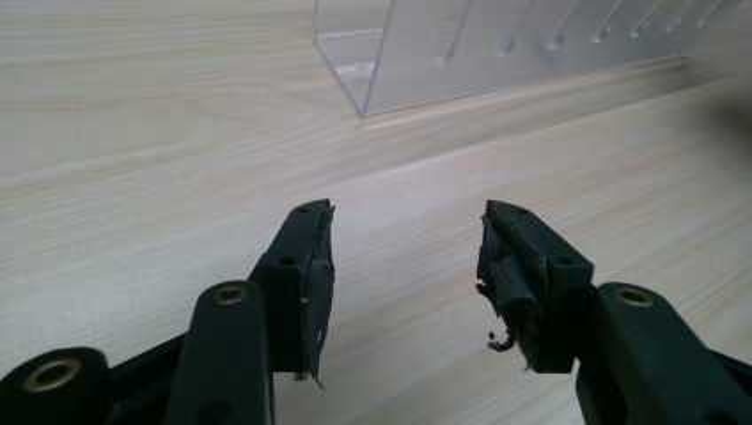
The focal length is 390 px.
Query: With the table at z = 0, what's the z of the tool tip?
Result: Roughly 41 millimeters.
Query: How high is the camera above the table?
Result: Roughly 136 millimeters.
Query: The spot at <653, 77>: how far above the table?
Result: Roughly 0 millimeters.
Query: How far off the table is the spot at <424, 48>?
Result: Roughly 42 millimeters.
